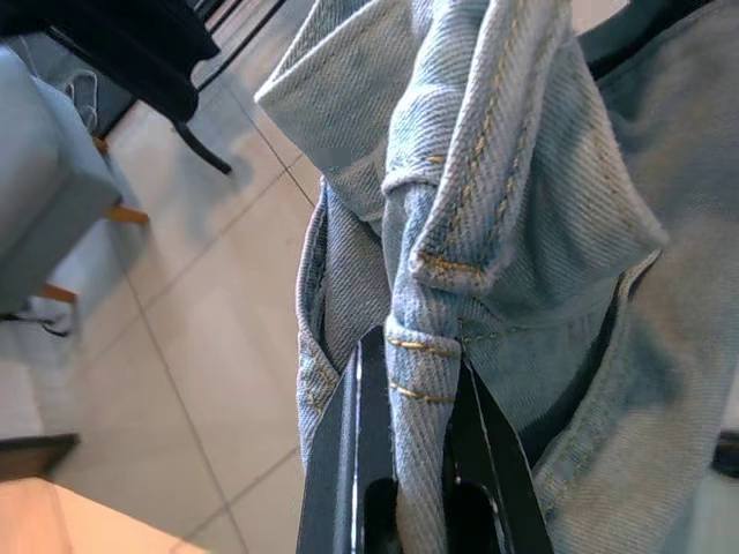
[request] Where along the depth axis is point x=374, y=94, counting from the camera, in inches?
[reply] 4.1
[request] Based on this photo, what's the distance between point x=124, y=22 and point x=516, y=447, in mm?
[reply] 1035
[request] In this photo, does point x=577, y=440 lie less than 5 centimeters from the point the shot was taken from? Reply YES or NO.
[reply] NO
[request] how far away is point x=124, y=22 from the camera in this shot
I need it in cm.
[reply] 85.0
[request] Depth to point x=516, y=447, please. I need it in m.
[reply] 0.068
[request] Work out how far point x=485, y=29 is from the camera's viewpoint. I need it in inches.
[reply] 2.5
